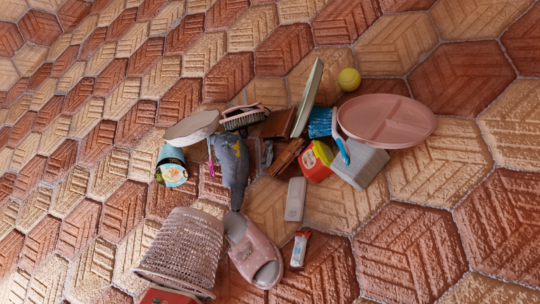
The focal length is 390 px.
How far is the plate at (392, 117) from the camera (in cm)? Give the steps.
Opposite edges: (336, 117), (436, 124)
Physical size ≈ 24.1 cm
Size in the image = √((436 - 336)² + (124 - 117)²) = 100 px
Depth = focal length × physical size / size in the image = 390 × 24.1 / 100 = 94.0 cm
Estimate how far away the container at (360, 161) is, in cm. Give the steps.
Opposite edges: (384, 149), (356, 189)
Physical size ≈ 11.9 cm
Size in the image = √((384 - 356)² + (189 - 149)²) = 49 px
Depth = focal length × physical size / size in the image = 390 × 11.9 / 49 = 94.7 cm
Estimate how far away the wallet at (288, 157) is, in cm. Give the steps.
Opposite edges: (303, 138), (271, 176)
Physical size ≈ 13.5 cm
Size in the image = √((303 - 271)² + (176 - 138)²) = 50 px
Depth = focal length × physical size / size in the image = 390 × 13.5 / 50 = 105.3 cm
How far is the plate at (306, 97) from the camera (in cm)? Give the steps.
Opposite edges: (320, 59), (295, 137)
Physical size ≈ 22.5 cm
Size in the image = √((320 - 295)² + (137 - 59)²) = 82 px
Depth = focal length × physical size / size in the image = 390 × 22.5 / 82 = 107.0 cm
